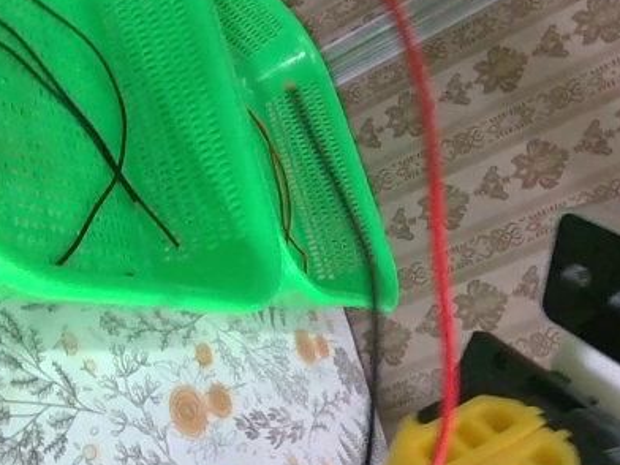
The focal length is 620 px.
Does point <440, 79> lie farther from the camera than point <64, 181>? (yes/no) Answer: Yes.
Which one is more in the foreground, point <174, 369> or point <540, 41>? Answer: Point <174, 369>.
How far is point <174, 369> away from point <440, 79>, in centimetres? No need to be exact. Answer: About 56 cm.
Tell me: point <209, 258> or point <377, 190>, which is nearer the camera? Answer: Point <209, 258>.
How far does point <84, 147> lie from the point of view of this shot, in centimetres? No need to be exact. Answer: About 47 cm.
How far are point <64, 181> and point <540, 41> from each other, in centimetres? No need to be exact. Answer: About 62 cm.
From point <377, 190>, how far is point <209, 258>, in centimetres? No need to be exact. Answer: About 44 cm.
